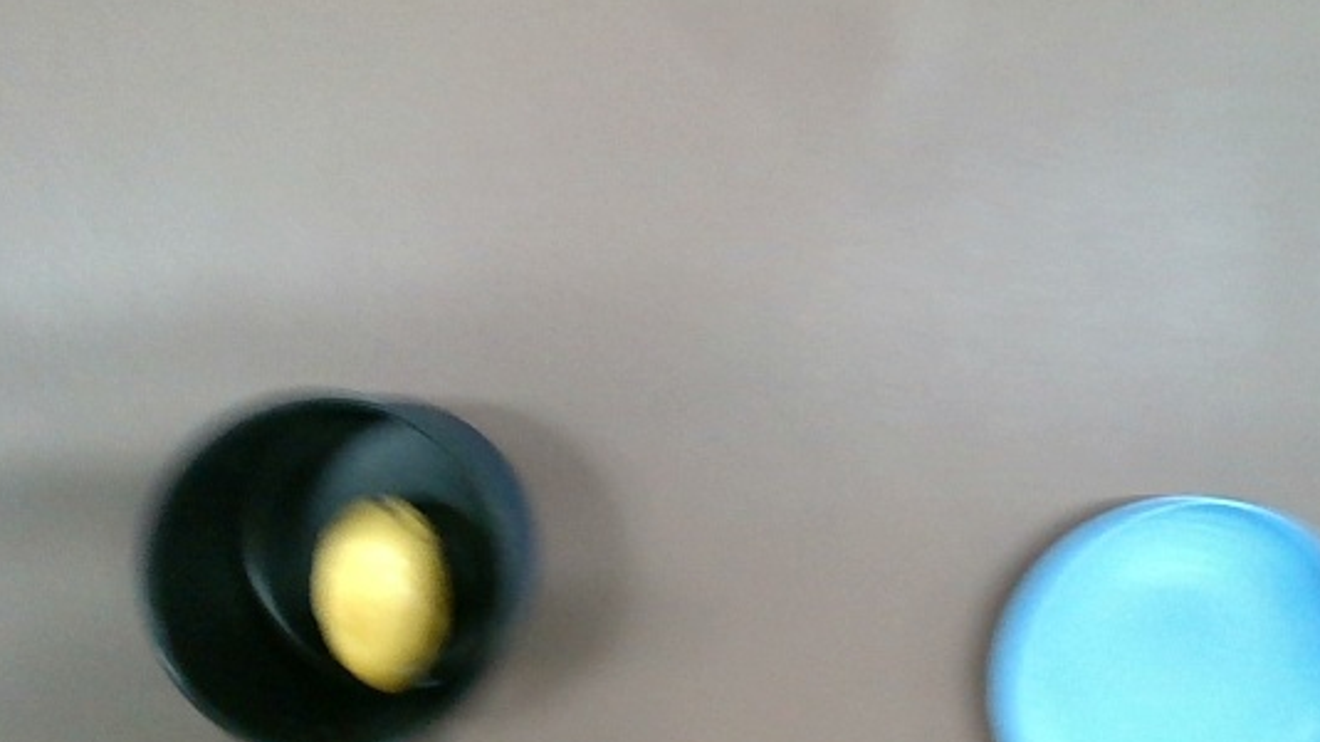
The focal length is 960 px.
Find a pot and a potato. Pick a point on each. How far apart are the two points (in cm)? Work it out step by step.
Pot: at (206, 575), depth ~ 46.5 cm
Potato: at (379, 589), depth ~ 46.2 cm
Difference in the image plane ~ 8.6 cm
Depth difference = 46.5 - 46.2 = 0.3 cm
Total distance = sqrt(difference in the image plane**2 + depth difference**2) = sqrt(8.6**2 + 0.3**2) = 8.6 cm
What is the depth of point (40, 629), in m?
0.520
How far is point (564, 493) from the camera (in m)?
0.512
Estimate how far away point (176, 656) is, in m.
0.433
